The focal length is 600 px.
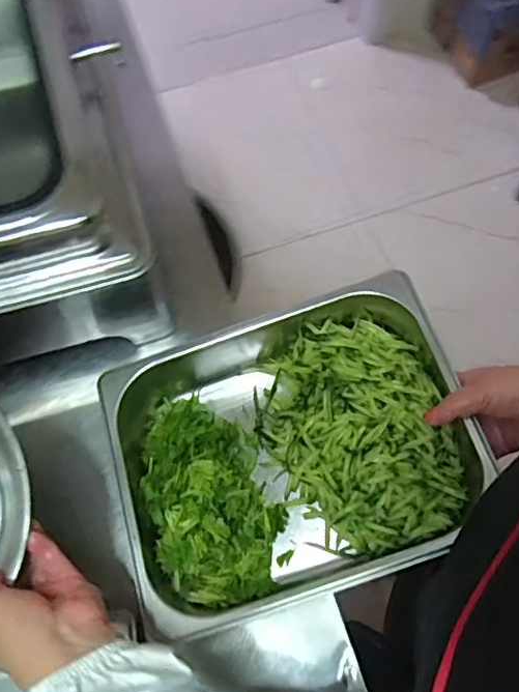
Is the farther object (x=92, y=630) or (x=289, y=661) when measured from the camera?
(x=289, y=661)

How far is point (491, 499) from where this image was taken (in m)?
0.366

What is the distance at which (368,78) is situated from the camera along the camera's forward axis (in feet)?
5.885

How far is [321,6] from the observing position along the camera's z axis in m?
1.877

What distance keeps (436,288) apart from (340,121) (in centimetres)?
56.5

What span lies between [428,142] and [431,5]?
0.396 m

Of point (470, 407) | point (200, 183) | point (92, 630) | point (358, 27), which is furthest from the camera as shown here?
point (358, 27)

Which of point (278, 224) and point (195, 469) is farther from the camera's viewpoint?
point (278, 224)

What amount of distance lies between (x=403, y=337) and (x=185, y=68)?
1716mm

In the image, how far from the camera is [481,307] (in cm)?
151.4

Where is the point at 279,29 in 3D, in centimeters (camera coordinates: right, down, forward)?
(6.8, -97.2, 192.9)

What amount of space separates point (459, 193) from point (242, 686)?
148.0cm

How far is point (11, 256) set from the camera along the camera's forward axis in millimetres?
549

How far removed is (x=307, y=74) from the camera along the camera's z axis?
1755 millimetres

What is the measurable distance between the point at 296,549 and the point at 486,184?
1.450m

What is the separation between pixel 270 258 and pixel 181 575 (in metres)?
1.088

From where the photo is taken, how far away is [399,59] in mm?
1840

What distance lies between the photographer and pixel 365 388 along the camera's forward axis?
55.9 cm

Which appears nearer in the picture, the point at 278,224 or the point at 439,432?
the point at 439,432

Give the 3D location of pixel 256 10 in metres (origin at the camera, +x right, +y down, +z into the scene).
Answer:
(-0.003, -1.009, 1.897)

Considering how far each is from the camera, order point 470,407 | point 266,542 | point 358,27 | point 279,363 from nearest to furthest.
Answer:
point 470,407 → point 266,542 → point 279,363 → point 358,27

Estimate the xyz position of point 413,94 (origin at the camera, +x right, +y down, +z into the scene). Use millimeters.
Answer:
(460, -735, 1805)

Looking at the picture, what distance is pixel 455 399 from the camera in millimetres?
507
